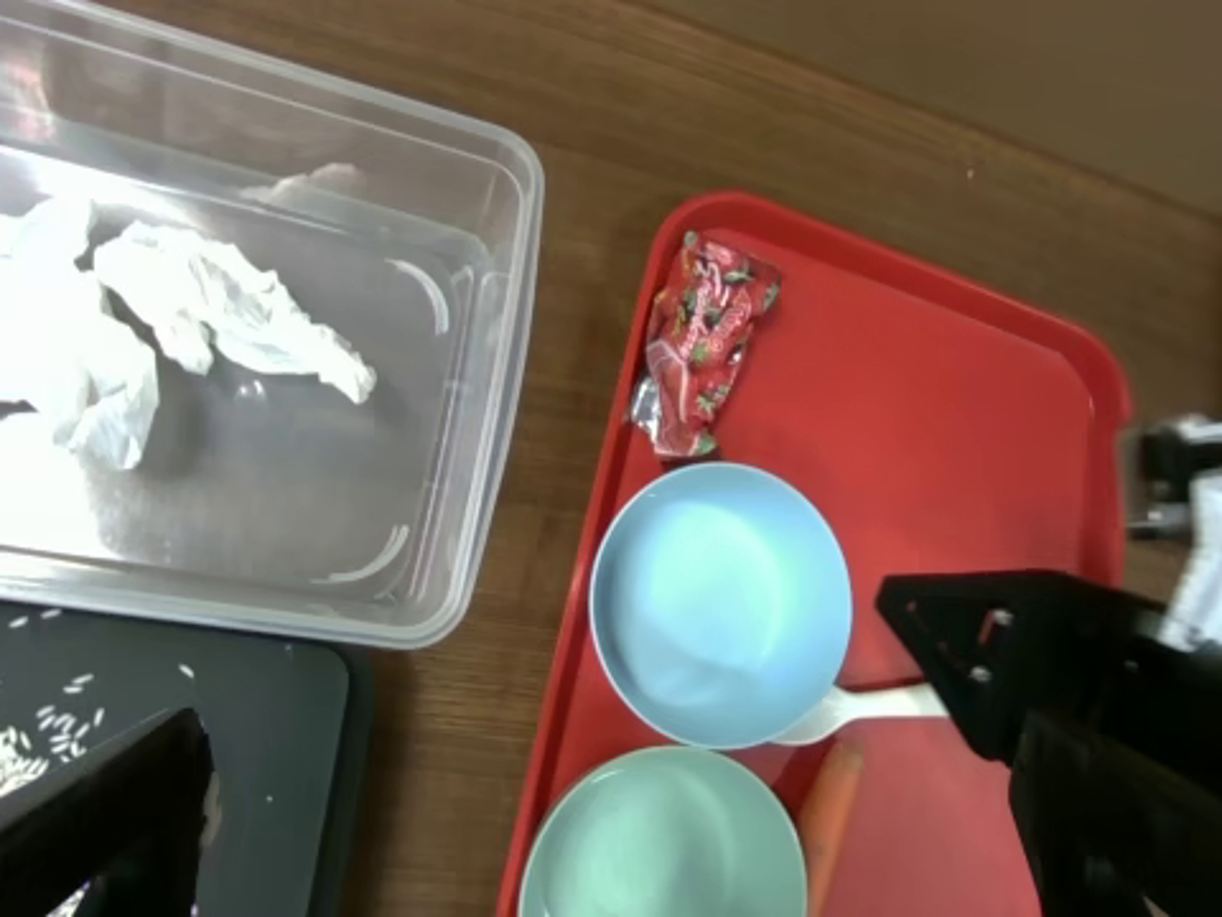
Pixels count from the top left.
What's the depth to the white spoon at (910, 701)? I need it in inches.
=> 16.0 in
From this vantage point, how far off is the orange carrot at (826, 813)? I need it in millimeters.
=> 374 mm
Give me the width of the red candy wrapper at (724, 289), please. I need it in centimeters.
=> 5.0 cm
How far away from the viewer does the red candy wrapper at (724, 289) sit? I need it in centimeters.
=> 40.8 cm
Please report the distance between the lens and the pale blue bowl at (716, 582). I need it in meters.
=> 0.395 m
